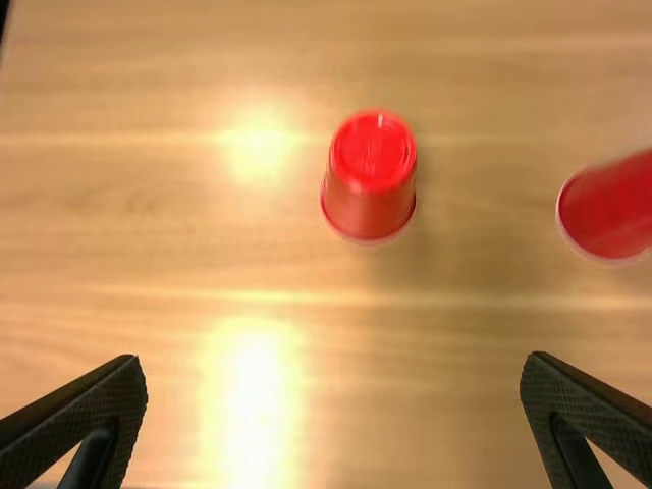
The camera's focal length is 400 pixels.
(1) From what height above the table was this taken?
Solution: The camera is 0.381 m above the table.
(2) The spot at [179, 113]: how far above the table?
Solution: Relative to the table, the height of the spot at [179, 113] is 0.000 m.
